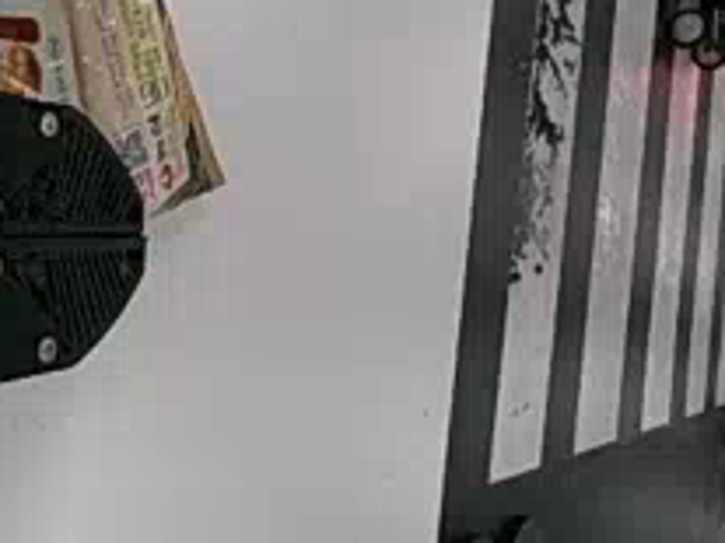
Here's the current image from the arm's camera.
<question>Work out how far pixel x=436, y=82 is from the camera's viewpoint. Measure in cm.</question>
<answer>46.3 cm</answer>
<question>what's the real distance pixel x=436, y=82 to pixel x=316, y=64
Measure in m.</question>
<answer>0.114 m</answer>
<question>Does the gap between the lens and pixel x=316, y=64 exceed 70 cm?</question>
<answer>Nope</answer>
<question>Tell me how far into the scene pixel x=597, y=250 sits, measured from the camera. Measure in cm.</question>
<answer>299.4 cm</answer>
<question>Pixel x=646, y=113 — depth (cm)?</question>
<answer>339.5 cm</answer>
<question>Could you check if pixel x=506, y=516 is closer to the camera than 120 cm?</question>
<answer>Nope</answer>
